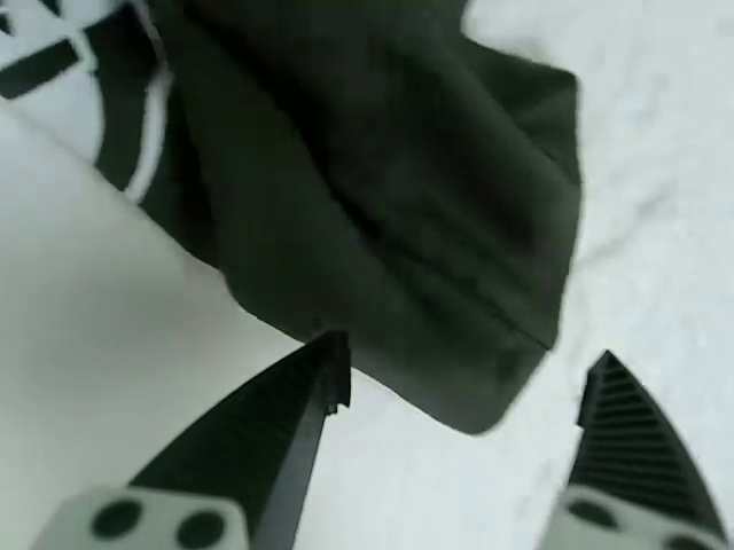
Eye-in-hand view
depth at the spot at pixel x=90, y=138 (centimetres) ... 15.4
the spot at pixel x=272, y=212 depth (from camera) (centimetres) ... 16.4
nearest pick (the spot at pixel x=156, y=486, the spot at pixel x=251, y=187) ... spot at pixel x=156, y=486
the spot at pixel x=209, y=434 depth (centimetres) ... 9.4
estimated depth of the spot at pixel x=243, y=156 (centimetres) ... 16.0
